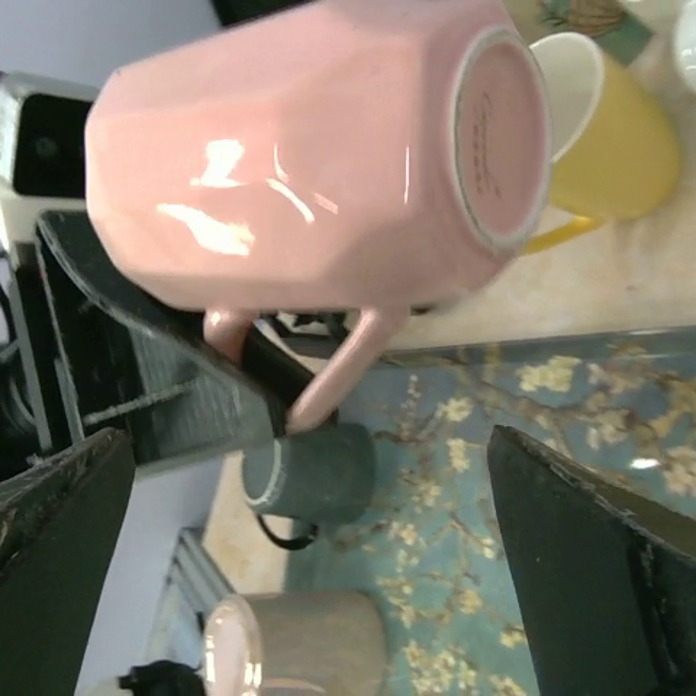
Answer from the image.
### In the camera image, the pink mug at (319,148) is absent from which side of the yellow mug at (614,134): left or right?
right

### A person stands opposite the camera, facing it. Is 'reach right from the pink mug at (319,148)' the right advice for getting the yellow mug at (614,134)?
no

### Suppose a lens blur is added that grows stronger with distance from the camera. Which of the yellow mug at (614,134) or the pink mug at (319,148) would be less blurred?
the pink mug

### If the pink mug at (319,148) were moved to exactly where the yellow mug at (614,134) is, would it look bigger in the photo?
no

